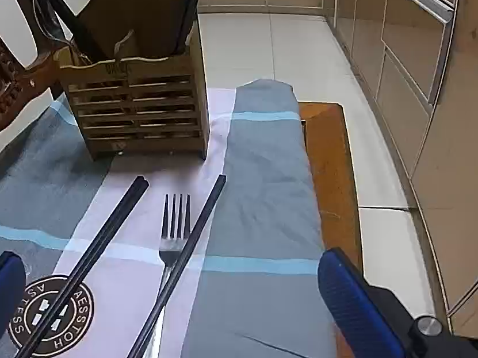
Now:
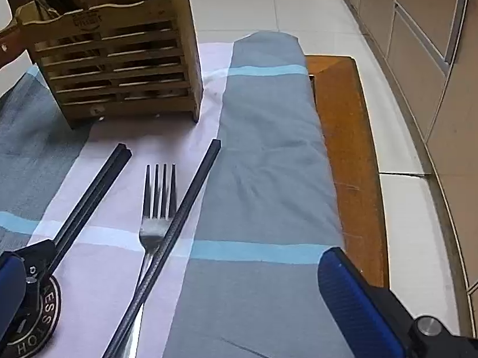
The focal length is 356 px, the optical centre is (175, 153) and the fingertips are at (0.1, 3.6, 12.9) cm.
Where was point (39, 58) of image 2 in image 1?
[70, 98]
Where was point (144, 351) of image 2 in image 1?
[166, 343]
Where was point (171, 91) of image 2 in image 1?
[184, 133]
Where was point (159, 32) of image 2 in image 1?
[178, 83]
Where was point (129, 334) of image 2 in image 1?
[153, 330]
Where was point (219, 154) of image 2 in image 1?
[225, 187]
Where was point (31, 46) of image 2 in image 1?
[65, 86]
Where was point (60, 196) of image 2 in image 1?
[87, 218]
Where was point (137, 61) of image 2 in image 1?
[157, 106]
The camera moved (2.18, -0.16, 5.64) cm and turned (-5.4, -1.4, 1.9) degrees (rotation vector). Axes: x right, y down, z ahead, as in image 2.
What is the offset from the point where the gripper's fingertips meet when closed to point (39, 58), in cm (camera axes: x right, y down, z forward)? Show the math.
Match in image 1: (70, 98)
Lens distortion: too large to triangulate
Depth by eye ≈ 30.7 cm
Right of the camera ≈ -12.7 cm
Down from the camera ≈ -8.8 cm
From the fingertips = (right, down, depth) - fingertips = (-12.7, -8.8, 30.7) - (0.1, 3.6, 12.9) = (-12.8, -12.4, 17.8) cm
Is that point where the fingertips would close? no
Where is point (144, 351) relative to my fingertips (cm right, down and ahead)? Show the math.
Match in image 1: (166, 343)
Lens distortion: large, but it has little effect on this depth
Corrected for the turn = (166, 343) rotated by (5.4, 1.4, -1.9) degrees = (180, 302)
Shift in y = 302 - 351 = -49 px
Pixels from centre = 302 - 153 = 149 px
Depth = (focal length · move down - pixels from centre · move ahead) / shift = (356 · (-0.16) - 149 · 5.64) / (-49) = (-56.96 - 840.36) / (-49) = -897.32 / (-49) = 18.3 cm
Right of the camera ≈ -1.8 cm
Down from the camera ≈ 11.5 cm
From the fingertips = (right, down, depth) - fingertips = (-1.8, 11.5, 18.3) - (0.1, 3.6, 12.9) = (-1.9, 7.9, 5.4) cm
Is that point where the fingertips would close? no
